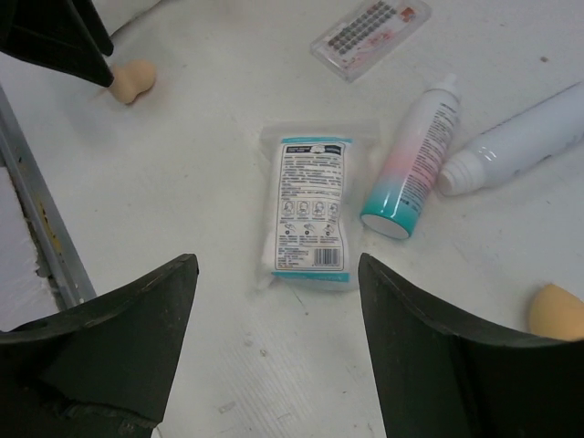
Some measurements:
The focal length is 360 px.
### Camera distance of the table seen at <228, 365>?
29.9 cm

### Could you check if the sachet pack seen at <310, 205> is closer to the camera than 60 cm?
yes

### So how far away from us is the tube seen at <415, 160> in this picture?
28.3 cm

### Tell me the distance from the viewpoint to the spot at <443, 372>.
6.8 cm

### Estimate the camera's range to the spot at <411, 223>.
27.8 cm

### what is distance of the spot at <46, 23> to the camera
27.0 cm

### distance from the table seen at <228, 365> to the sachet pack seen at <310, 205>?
15.0 cm

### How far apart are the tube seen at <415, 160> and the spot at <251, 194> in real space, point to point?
15.3 cm

